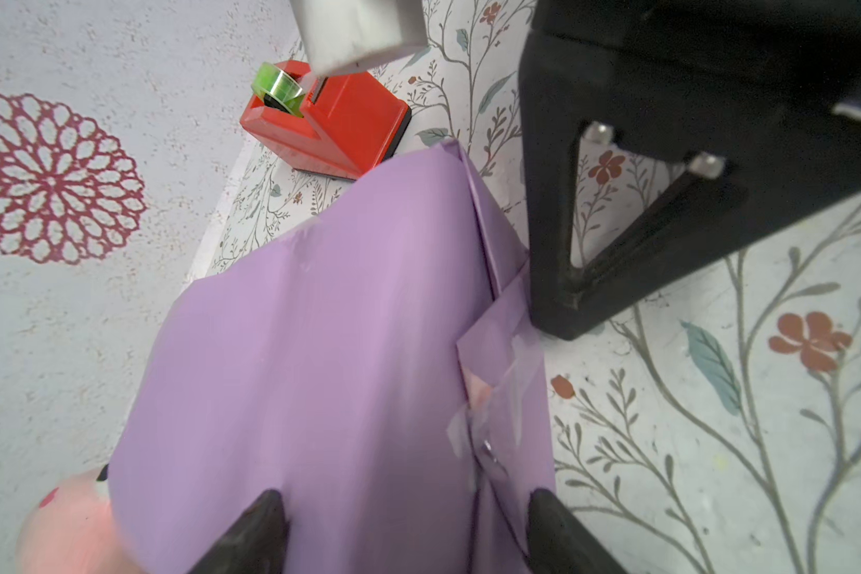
To line up on the red tape dispenser, the camera view shows the gripper should go up.
The gripper's remaining advance to be level with the red tape dispenser is 0.20 meters.
The lateral shift required before the jaws line up with the red tape dispenser is 0.05 meters left.
